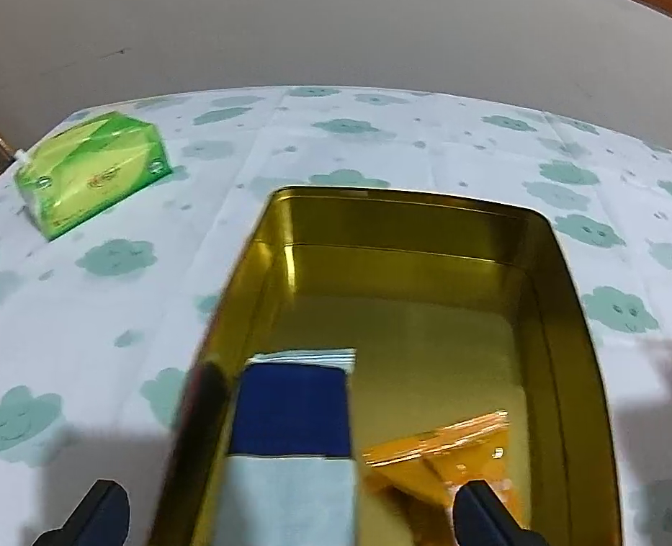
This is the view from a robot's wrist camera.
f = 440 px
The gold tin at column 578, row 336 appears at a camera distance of 8 inches.
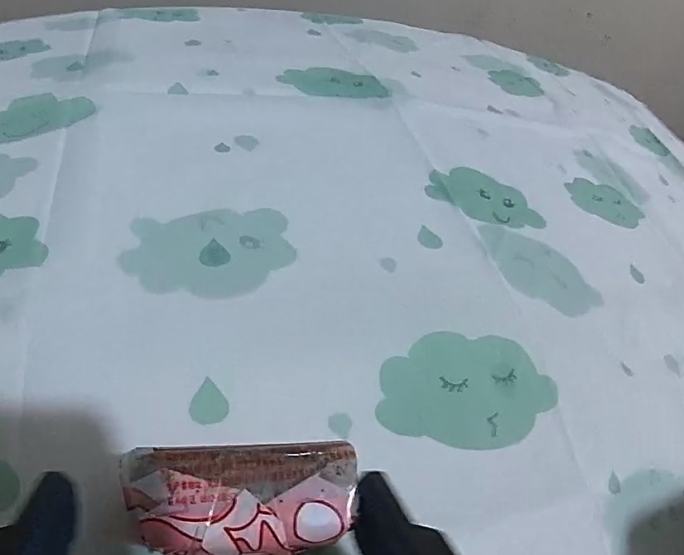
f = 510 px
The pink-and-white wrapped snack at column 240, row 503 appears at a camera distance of 4 inches.
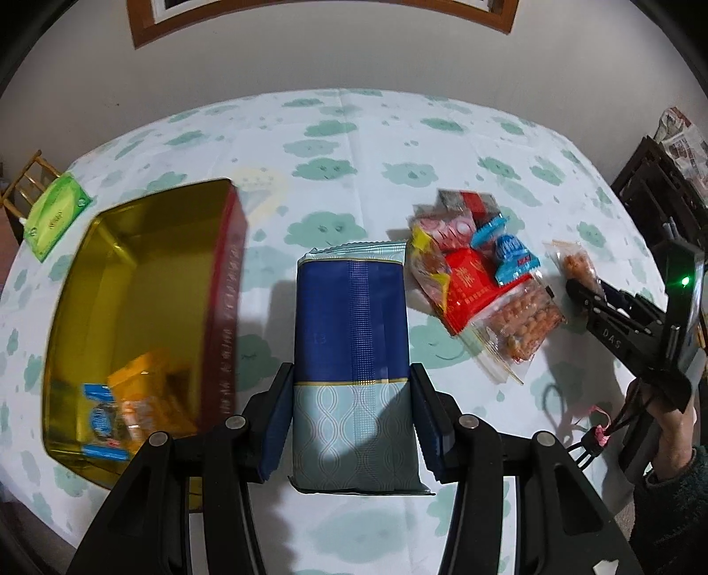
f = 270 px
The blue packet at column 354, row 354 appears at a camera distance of 4 inches.
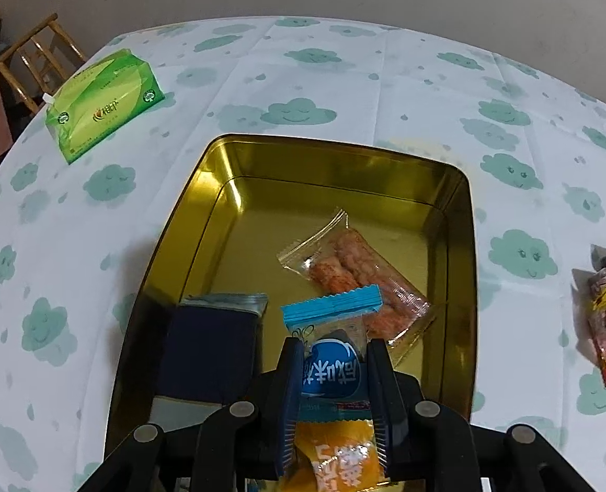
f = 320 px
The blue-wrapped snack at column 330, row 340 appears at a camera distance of 4 inches.
